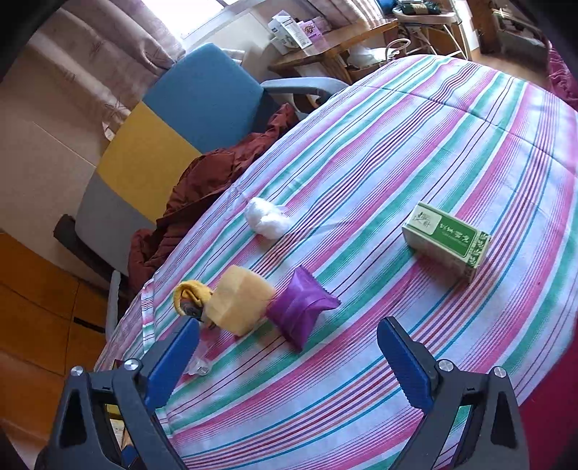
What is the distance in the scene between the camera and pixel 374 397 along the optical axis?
0.140m

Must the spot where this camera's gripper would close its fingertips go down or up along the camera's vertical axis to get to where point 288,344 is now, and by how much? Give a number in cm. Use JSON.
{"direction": "down", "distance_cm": 5.4}

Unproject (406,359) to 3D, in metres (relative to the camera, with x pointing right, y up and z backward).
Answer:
(0.050, -0.044, -0.076)

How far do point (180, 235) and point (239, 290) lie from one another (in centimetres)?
40.0

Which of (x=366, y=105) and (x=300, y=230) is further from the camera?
(x=366, y=105)

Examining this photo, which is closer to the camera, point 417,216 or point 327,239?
point 417,216

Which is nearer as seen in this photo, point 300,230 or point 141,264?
point 300,230

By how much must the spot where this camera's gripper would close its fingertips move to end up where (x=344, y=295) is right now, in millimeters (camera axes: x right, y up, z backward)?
(51, -2, -71)

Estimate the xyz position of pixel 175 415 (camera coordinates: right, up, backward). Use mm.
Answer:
(-172, -248, -240)

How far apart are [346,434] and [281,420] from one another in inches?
2.58

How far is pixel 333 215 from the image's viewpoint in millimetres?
248

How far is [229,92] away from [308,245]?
0.817m

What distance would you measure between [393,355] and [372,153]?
0.248m

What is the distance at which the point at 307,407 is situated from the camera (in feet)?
0.538

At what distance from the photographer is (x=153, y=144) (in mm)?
711

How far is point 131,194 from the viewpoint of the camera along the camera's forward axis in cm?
78.2

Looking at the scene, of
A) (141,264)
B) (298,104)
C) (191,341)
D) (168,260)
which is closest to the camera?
(191,341)

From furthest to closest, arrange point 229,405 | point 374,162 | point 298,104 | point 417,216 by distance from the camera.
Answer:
point 298,104
point 374,162
point 229,405
point 417,216

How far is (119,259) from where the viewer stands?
0.913m

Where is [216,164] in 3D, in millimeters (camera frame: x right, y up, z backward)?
(-176, 218, -498)

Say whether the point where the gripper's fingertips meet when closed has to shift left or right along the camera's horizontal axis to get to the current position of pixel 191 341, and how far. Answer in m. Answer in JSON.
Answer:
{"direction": "left", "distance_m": 0.050}

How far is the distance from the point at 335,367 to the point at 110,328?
980mm

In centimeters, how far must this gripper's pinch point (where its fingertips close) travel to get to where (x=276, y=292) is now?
11.8

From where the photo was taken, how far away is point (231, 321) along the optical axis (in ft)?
0.677

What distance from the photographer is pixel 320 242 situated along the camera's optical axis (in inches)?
9.56

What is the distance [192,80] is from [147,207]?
58.2 cm

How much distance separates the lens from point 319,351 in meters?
0.187
